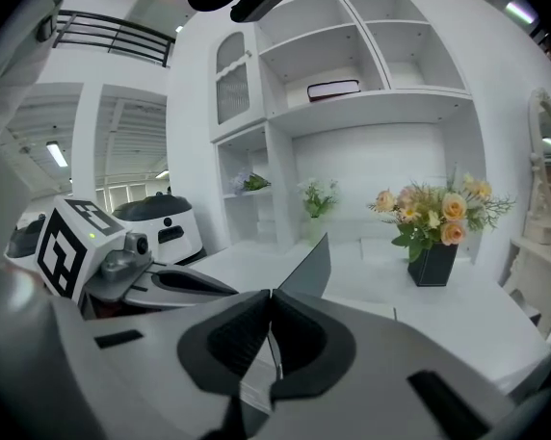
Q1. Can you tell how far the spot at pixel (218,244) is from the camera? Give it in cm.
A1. 115.8 centimeters

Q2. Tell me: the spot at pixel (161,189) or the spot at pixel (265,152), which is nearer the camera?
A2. the spot at pixel (265,152)

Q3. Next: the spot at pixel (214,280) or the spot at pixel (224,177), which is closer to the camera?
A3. the spot at pixel (214,280)

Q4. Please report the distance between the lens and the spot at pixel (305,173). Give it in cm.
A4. 69.2 centimeters

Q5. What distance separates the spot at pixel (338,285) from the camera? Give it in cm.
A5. 34.8 centimeters

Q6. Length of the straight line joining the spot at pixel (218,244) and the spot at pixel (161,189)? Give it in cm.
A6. 599.7 centimeters

